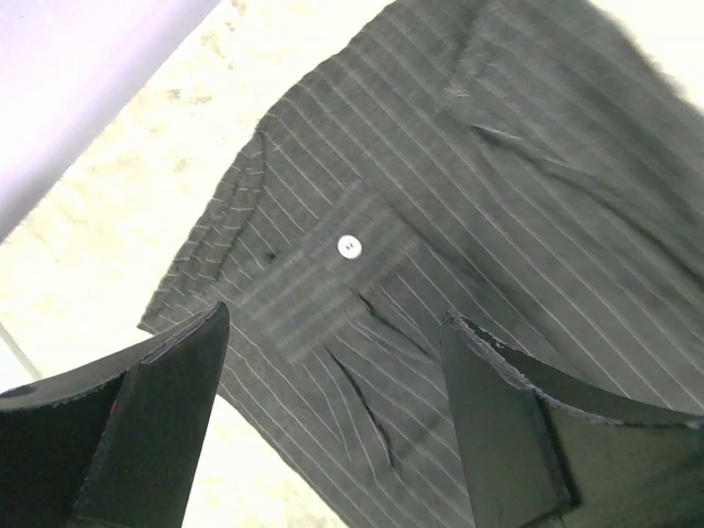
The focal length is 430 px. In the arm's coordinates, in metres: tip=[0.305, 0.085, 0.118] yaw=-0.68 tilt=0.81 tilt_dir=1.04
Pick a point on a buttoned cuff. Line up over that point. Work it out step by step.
Buttoned cuff: pixel (351, 244)
Going straight down, the gripper lands at: (369, 283)
Offset right in the picture: about -0.010 m
Offset up in the picture: about 0.022 m
Picture right, in the arm's axes = (cos(yaw), sin(yaw)) = (cos(-0.68), sin(-0.68)) = (0.778, -0.629)
Picture up, in the arm's axes = (-sin(yaw), cos(yaw)) = (0.629, 0.778)
Move = offset right * picture right + offset up * picture up = -0.010 * (0.778, -0.629) + 0.022 * (0.629, 0.778) = (0.006, 0.023) m
New position = tip + move = (0.305, 0.085) + (0.006, 0.023) = (0.311, 0.108) m
Distance to move = sqrt(0.006^2 + 0.023^2) = 0.024 m
Lined up before moving (within 0.02 m)? 0.024 >= 0.02, so no
